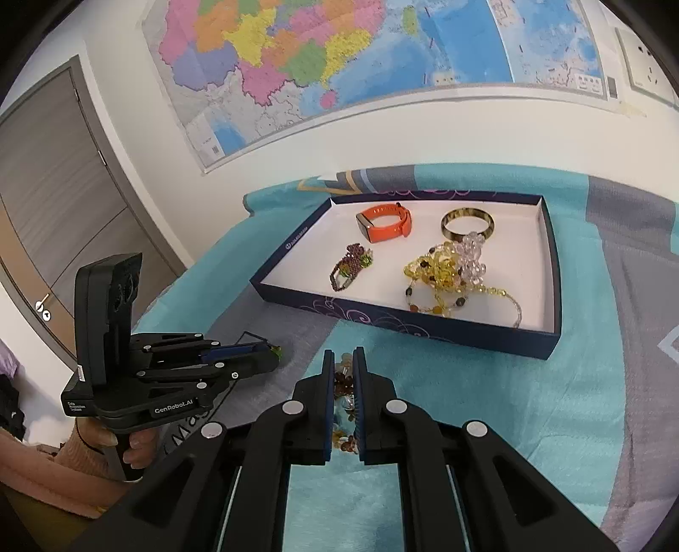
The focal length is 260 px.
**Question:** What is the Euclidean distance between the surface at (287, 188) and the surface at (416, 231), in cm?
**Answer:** roughly 32.2 centimetres

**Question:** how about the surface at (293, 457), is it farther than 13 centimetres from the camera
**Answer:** no

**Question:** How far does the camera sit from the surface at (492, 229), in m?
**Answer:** Depth: 0.233 metres.

